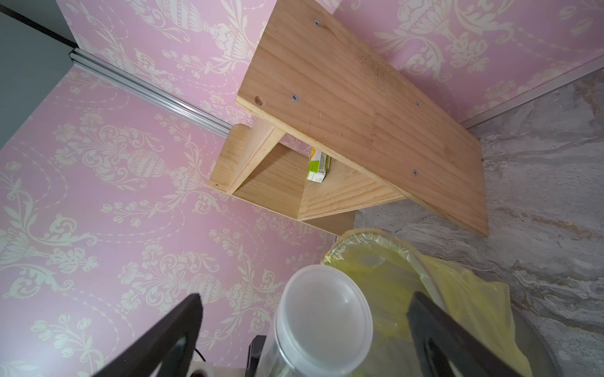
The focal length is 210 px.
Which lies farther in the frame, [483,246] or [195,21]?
[195,21]

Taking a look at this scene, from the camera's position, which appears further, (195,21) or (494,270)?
(195,21)

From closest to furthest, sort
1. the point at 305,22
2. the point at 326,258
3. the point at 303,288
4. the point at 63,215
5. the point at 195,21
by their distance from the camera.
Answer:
the point at 303,288 < the point at 305,22 < the point at 326,258 < the point at 195,21 < the point at 63,215

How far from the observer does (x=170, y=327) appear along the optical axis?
2.94 inches

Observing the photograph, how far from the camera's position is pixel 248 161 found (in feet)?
1.202

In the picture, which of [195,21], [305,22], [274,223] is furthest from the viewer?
[274,223]

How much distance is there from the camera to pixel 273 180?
637mm

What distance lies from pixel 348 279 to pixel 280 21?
28.6cm

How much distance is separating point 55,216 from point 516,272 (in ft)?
3.219

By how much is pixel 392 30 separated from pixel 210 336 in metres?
0.842

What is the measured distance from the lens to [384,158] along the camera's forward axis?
303 millimetres

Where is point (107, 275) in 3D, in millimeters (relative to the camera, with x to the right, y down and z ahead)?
(-504, 219, 546)

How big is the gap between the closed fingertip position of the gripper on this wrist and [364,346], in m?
0.049

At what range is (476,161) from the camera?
1.426 feet

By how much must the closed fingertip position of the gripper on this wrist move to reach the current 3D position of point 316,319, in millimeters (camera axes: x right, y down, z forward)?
(7, 19, 23)

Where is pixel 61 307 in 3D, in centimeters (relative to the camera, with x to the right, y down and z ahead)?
(-56.6, 26.8, 49.6)

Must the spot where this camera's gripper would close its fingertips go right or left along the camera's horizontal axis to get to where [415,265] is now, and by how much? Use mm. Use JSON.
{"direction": "right", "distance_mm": 113}

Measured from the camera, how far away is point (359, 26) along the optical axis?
15.69 inches

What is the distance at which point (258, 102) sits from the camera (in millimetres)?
230

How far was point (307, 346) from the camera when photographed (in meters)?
0.109

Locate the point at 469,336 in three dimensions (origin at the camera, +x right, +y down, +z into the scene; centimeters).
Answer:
(5.4, 4.6, 6.9)

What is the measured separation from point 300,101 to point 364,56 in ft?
0.521

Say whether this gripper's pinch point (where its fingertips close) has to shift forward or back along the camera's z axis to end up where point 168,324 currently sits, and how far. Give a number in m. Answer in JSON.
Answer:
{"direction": "back", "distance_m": 0.021}

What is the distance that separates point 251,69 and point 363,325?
238mm

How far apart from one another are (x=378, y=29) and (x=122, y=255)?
2.596 feet

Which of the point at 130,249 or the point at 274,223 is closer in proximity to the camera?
the point at 130,249

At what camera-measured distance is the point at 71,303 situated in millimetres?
505
